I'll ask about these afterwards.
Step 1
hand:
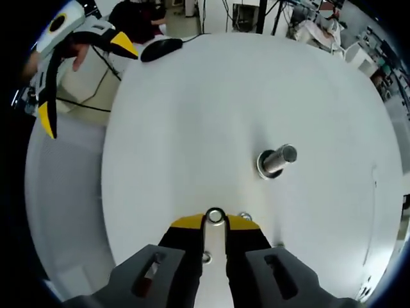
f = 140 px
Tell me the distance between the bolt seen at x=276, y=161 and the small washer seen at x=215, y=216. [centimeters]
7.8 cm
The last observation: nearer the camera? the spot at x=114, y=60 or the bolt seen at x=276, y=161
the bolt seen at x=276, y=161
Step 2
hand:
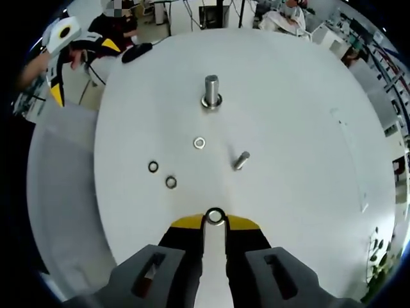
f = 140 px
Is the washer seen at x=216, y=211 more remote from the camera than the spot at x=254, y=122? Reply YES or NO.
NO
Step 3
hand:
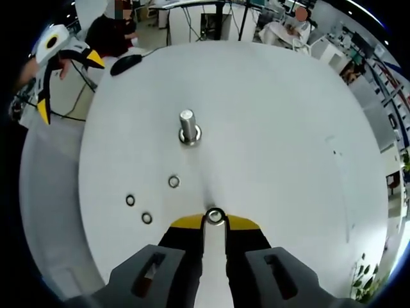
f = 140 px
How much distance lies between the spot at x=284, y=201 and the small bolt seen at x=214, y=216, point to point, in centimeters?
14.2 cm
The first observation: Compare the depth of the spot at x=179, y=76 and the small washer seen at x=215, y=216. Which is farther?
the spot at x=179, y=76
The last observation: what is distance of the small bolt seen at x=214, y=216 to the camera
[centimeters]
12.1 cm
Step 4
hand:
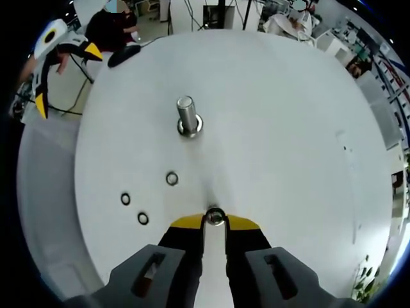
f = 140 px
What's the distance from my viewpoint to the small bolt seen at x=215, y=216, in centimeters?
12.3 cm
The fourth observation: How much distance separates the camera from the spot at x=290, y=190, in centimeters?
17.4 cm
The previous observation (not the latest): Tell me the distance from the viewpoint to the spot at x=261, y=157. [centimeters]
21.8 cm
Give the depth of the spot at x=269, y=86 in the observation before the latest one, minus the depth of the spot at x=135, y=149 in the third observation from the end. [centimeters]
6.9 cm
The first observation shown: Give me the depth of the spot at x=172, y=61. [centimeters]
23.5 cm
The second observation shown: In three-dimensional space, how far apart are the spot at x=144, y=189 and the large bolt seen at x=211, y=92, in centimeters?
18.0 cm
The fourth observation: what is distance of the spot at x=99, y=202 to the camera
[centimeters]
16.3 cm
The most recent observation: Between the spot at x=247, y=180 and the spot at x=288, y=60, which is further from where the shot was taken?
the spot at x=288, y=60
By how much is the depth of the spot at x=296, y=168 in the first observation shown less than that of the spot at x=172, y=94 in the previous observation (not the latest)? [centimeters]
9.6 cm
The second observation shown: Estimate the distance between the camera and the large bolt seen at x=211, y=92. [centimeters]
18.6 cm
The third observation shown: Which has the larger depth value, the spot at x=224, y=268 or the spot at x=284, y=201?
the spot at x=284, y=201
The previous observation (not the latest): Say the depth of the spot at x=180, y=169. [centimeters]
20.6 cm
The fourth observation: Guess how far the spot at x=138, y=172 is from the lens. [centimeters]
17.9 cm
